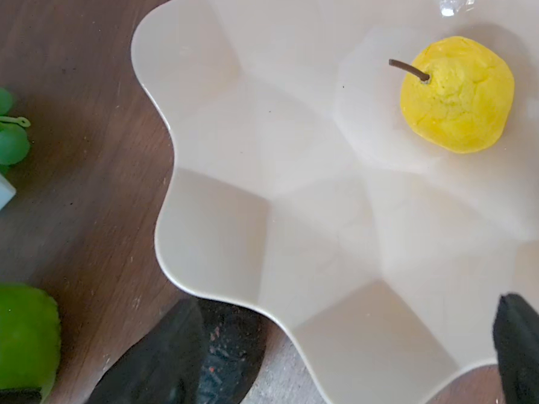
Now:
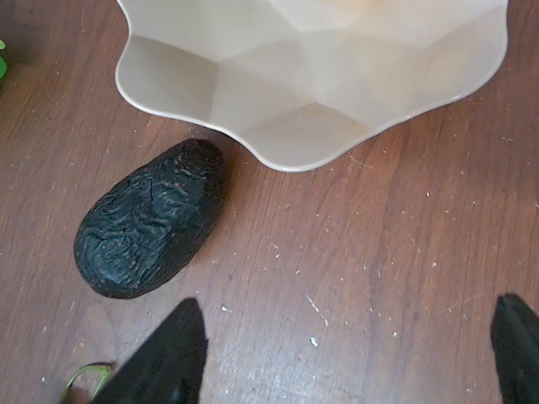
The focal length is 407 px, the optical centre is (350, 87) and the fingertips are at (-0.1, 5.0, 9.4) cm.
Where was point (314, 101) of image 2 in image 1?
[379, 277]
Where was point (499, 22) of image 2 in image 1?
out of view
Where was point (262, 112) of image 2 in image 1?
[319, 294]
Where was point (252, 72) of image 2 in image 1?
[308, 220]
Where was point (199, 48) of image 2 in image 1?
[250, 182]
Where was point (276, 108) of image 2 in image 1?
[335, 287]
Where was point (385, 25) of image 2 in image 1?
[476, 192]
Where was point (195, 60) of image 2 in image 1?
[245, 199]
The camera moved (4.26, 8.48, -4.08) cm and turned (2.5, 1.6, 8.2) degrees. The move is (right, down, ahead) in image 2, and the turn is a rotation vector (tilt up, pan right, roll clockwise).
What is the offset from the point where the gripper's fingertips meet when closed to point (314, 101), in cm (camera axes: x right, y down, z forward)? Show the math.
Same point in image 1: (379, 277)
Lens distortion: small
With the camera's turn undone = (379, 277) rotated by (-2.5, -1.6, -8.2) degrees = (397, 293)
Disparity in y = 293 - 101 = 192 px
Pixels from centre = 293 - 87 = 206 px
Depth = (focal length * move down - pixels from centre * move ahead) / disparity = (407 * 8.48 - 206 * (-4.08)) / 192 = (3451.36 - (-840.48)) / 192 = 4291.84 / 192 = 22.4 cm
Right of the camera = (x - centre x) * depth / focal length = (314 - 350) * 22.4 / 407 = -2.0 cm
Down from the camera = (y - centre y) * depth / focal length = (101 - 87) * 22.4 / 407 = 0.8 cm
Offset = (right, down, depth) - fingertips = (-2.0, 0.8, 22.4) - (-0.1, 5.0, 9.4) = (-1.9, -4.2, 13.0) cm
If I closed now, would that point be between the fingertips? no
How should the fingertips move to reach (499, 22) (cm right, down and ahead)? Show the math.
Same point in image 1: out of view, so can't triangulate
Depth by eye: about 19.6 cm
Right of the camera = (x - centre x) * depth / focal length = (499 - 350) * 19.6 / 407 = 7.2 cm
Down from the camera = (y - centre y) * depth / focal length = (22 - 87) * 19.6 / 407 = -3.1 cm
Offset = (right, down, depth) - fingertips = (7.2, -3.1, 19.6) - (-0.1, 5.0, 9.4) = (7.3, -8.1, 10.2) cm
If I closed now, would that point be between the fingertips? no
